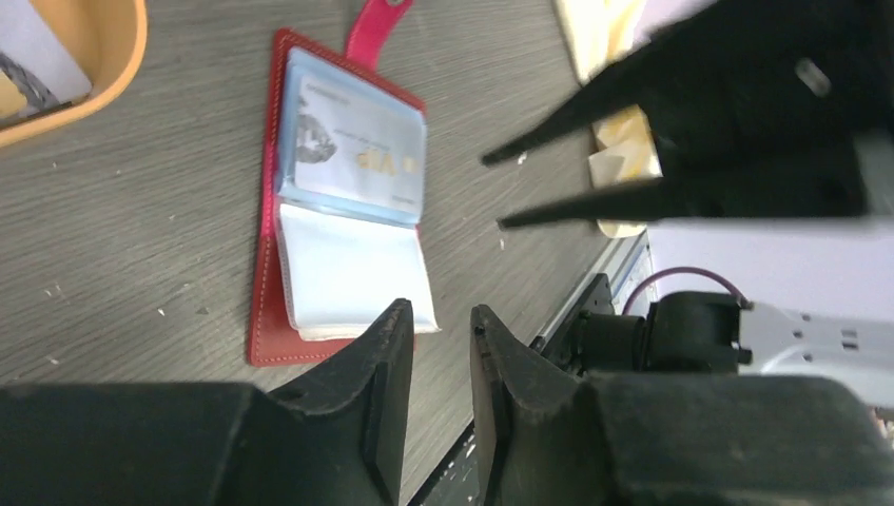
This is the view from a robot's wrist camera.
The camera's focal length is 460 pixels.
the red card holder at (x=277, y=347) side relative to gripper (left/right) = left
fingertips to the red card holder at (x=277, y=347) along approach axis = 2 centimetres
